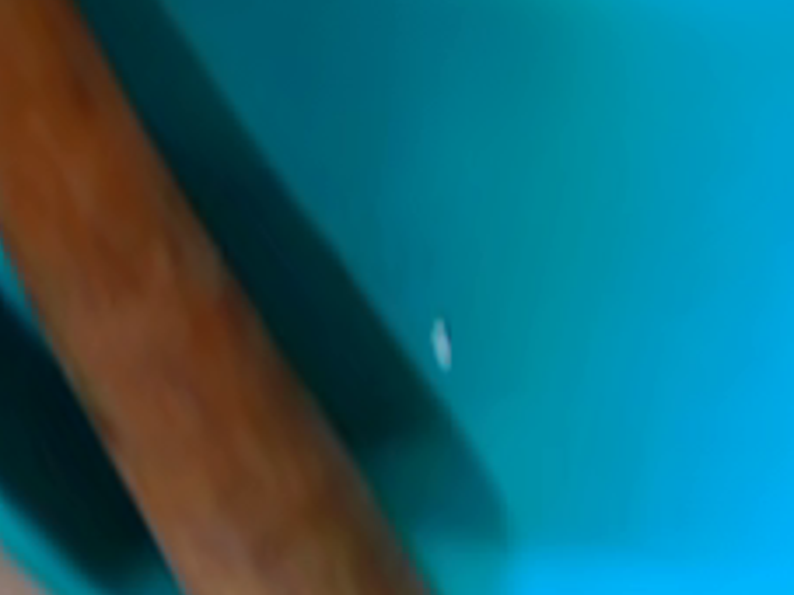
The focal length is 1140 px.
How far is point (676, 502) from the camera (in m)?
0.15
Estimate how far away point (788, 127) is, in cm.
12.3
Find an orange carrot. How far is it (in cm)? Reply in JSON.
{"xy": [302, 582], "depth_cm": 12.2}
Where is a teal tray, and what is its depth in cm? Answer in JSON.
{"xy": [736, 68], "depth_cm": 11.9}
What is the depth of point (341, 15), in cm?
11.6
